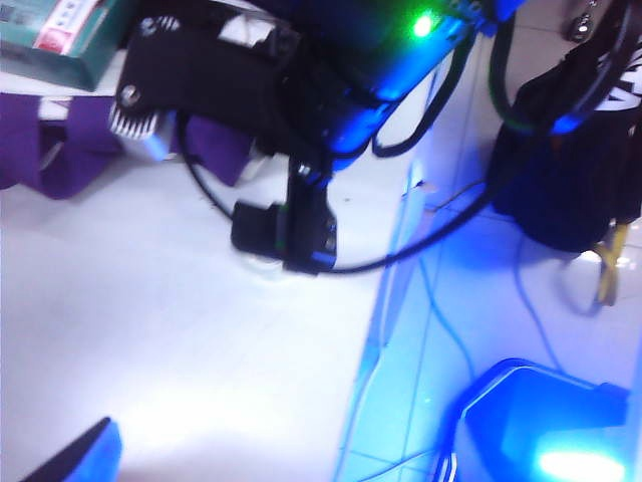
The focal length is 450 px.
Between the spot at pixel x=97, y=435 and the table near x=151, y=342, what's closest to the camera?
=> spot at pixel x=97, y=435
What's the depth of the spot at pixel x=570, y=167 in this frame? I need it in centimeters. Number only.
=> 90.3
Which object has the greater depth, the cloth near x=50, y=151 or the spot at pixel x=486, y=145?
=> spot at pixel x=486, y=145
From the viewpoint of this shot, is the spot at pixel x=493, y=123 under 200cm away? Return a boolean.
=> True
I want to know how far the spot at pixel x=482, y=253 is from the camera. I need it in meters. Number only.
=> 1.117
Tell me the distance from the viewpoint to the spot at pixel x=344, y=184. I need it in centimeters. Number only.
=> 37.3
